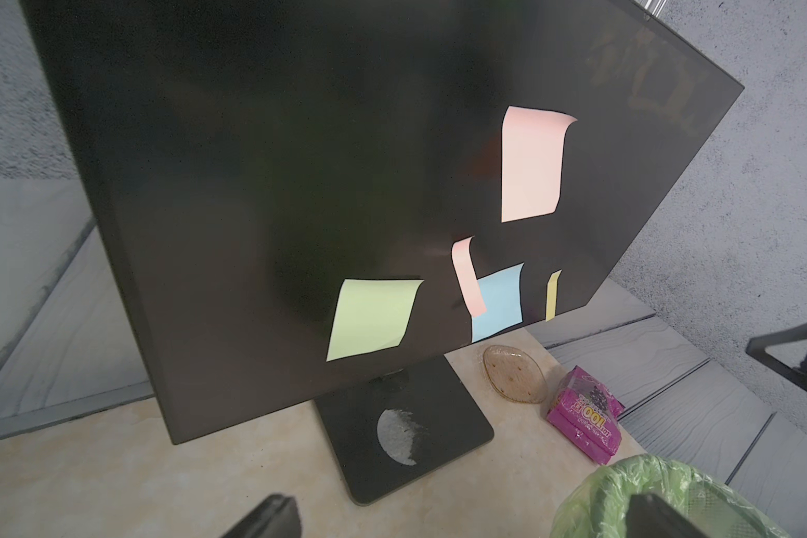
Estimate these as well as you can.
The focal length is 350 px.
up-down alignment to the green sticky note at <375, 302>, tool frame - down 5.2 cm
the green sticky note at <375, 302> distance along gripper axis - 20.5 cm
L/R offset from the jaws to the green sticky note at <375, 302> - left 6.2 cm
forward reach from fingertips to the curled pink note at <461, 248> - 24.2 cm
